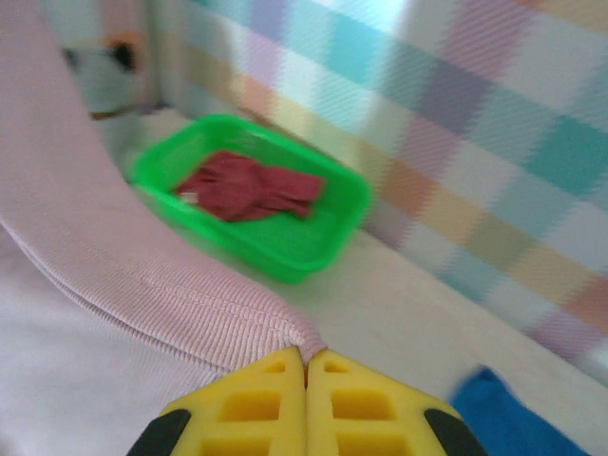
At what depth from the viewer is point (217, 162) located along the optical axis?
72.2cm

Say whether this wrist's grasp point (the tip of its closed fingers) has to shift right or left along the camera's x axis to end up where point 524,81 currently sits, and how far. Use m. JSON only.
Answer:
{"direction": "right", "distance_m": 0.284}

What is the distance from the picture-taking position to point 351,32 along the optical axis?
56.9cm

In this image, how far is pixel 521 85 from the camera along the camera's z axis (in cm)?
47.2

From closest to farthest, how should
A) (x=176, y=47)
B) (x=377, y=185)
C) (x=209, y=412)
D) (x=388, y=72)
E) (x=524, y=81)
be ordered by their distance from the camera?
(x=209, y=412) < (x=524, y=81) < (x=388, y=72) < (x=377, y=185) < (x=176, y=47)

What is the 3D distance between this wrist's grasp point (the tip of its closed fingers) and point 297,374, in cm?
1.8

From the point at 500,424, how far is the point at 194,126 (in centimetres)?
69.4

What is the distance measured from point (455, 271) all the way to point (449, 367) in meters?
0.179

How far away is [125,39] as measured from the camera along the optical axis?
2.622ft

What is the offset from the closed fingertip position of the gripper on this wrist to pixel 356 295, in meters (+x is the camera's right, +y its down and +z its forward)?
(0.096, 0.079, 0.545)

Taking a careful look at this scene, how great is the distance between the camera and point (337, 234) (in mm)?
650

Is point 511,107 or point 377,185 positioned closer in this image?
point 511,107

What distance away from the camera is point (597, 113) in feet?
1.446

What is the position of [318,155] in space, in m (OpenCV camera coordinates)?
(0.037, -0.143, 0.720)

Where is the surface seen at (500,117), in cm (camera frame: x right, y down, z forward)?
(27.4, -15.3, 50.7)

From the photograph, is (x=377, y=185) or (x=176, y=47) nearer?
(x=377, y=185)

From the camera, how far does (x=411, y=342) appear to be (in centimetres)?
59.6

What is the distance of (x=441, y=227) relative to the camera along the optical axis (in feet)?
2.144

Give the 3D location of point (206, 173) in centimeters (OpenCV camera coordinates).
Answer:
(-17.8, -10.7, 71.3)

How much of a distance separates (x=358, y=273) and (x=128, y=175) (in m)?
0.462

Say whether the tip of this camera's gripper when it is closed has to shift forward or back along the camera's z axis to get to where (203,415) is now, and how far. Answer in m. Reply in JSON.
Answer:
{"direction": "back", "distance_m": 0.031}

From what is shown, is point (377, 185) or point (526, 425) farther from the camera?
point (377, 185)

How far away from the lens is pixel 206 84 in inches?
32.55

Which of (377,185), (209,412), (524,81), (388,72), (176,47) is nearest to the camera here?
(209,412)

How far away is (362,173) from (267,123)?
9.12 inches

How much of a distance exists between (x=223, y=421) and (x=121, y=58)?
694mm

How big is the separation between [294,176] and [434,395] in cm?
44.1
